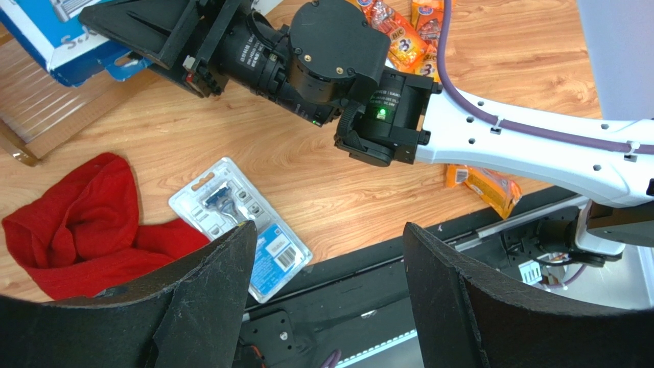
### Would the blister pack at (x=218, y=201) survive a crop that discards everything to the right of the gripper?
Yes

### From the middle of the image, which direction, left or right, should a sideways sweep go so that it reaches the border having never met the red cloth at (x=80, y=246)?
Right

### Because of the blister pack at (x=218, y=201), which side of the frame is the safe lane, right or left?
Right

